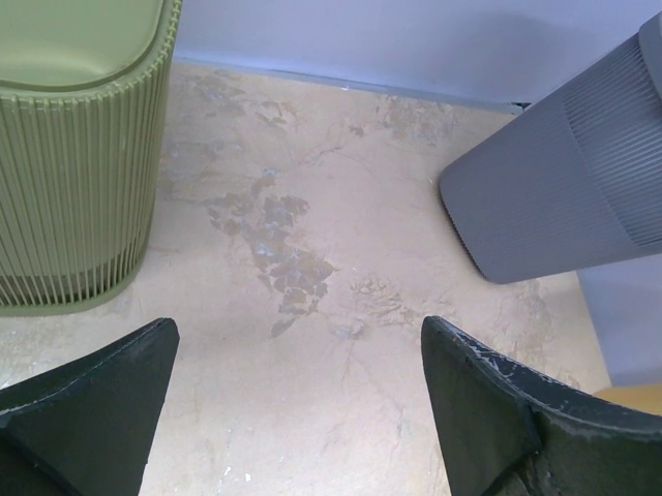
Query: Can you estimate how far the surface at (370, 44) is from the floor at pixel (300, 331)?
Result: 39.3 cm.
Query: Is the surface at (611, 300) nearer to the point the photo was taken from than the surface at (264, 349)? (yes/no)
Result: No.
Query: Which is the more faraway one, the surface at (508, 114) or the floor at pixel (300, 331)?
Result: The surface at (508, 114).
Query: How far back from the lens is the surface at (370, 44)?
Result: 60.4 cm.
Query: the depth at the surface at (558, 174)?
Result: 50.6 cm.
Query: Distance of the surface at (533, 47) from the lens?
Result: 69.1 cm.
